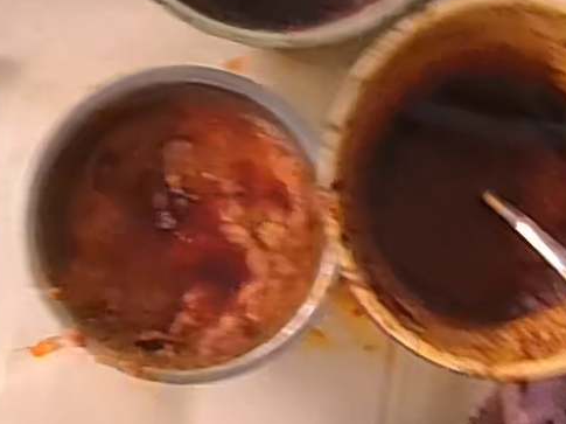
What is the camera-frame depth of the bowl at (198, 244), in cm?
55.6
